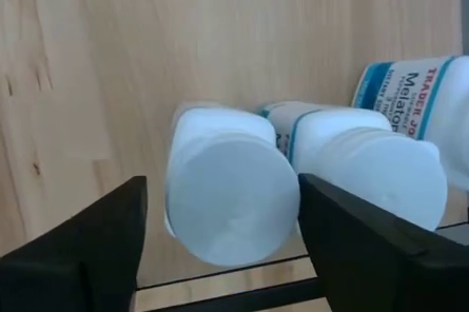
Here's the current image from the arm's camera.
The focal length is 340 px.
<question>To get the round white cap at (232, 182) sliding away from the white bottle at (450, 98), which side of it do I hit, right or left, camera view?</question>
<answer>right</answer>
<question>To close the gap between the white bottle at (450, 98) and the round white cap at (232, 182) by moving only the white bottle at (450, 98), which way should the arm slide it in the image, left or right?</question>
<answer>left</answer>
